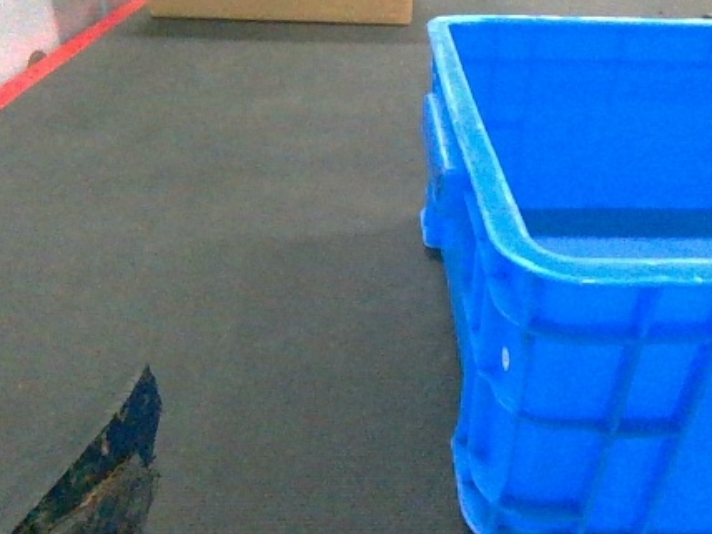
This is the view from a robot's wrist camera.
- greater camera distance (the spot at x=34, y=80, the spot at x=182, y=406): spot at x=34, y=80
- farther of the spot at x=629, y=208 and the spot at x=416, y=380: spot at x=629, y=208
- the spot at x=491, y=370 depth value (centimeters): 27.3
